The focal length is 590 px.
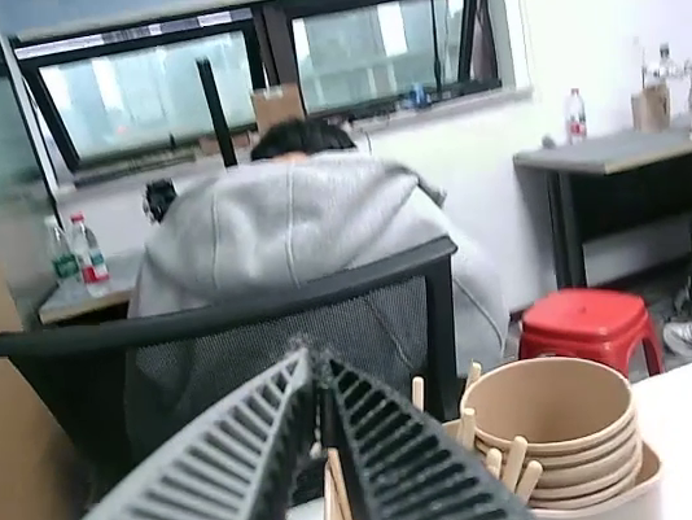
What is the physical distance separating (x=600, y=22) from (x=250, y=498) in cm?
184.7

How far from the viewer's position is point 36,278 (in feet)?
3.95

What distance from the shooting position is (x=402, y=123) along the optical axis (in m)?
1.55

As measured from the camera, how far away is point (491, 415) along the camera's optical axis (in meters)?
0.28

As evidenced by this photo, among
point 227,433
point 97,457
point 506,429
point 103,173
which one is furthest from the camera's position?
point 103,173

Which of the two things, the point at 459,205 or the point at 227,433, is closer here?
the point at 227,433

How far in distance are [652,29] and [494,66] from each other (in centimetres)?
45.2

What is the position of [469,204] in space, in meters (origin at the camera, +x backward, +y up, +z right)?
(-1.629, 0.154, 0.341)

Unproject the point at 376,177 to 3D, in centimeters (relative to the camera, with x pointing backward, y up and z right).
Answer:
(-68.2, 9.6, 3.5)

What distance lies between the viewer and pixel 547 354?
1.15 metres

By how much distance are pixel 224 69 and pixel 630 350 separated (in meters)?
1.19

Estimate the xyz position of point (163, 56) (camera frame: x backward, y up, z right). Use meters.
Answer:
(-1.538, 0.536, -0.479)

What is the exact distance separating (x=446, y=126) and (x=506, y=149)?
0.19 meters

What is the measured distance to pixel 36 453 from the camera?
1.00 metres

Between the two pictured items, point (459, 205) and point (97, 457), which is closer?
point (97, 457)

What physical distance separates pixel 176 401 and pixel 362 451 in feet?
1.63

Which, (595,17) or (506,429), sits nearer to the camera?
(506,429)

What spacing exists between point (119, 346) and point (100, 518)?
17.91 inches

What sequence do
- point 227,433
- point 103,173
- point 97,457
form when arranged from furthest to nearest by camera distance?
point 103,173 → point 97,457 → point 227,433

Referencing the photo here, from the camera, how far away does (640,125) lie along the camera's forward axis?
5.187 feet

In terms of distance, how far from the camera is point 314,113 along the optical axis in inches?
64.07

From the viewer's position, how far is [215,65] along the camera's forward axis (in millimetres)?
1574

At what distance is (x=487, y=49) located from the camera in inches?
66.60
